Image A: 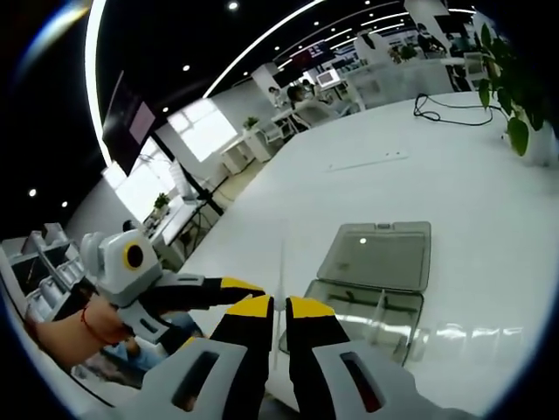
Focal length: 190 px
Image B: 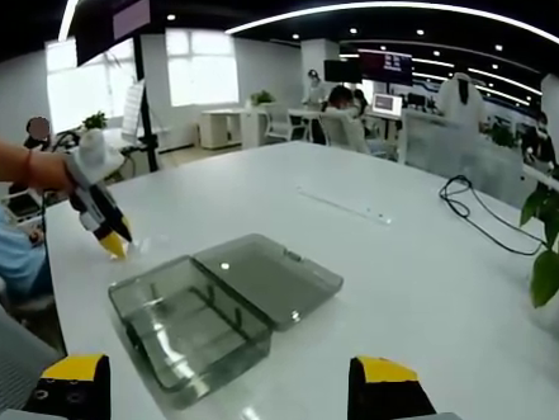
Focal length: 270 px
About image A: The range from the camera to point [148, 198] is 3.90 m.
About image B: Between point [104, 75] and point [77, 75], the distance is 0.52 m.
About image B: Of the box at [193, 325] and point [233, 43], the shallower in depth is the box at [193, 325].
